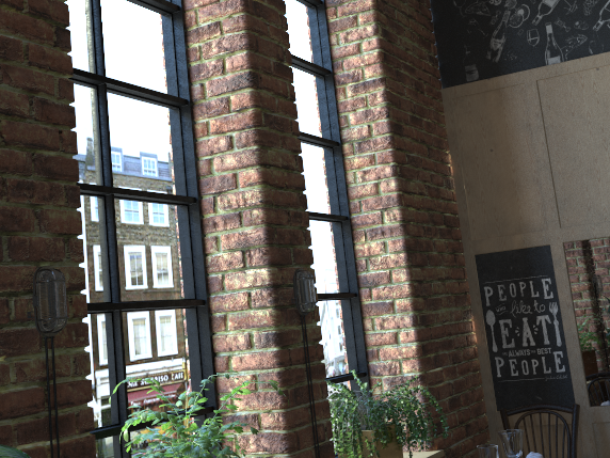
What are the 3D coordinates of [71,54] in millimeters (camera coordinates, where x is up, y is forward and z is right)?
(517, 2748, -696)

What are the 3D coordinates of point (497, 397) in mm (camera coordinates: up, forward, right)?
(-818, 4740, 944)

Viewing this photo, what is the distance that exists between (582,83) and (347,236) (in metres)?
1.43

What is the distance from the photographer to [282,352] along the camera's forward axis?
3035mm

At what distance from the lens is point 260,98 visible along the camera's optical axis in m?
3.14

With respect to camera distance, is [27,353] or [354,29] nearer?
[27,353]

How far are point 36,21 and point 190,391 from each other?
4.46ft

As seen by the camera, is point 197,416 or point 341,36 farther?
point 341,36

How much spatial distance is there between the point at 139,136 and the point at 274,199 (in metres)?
0.49

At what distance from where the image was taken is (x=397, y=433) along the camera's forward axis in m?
3.63

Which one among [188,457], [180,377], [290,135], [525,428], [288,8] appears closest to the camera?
[188,457]

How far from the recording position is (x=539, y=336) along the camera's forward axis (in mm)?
4657

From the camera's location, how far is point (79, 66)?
2772mm

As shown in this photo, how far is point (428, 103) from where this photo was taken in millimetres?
4699

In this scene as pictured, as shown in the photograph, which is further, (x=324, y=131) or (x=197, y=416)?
(x=324, y=131)

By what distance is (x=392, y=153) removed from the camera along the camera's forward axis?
419 centimetres

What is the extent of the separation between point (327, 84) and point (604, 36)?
1403mm

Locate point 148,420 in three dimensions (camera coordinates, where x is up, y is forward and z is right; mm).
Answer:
(-536, 2707, -441)

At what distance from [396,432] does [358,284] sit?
2.46ft

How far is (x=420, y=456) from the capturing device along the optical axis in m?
3.95

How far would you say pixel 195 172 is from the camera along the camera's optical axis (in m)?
3.18

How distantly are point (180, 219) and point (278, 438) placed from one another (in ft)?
2.53

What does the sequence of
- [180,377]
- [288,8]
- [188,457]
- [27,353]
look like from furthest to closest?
[288,8] > [180,377] > [188,457] > [27,353]
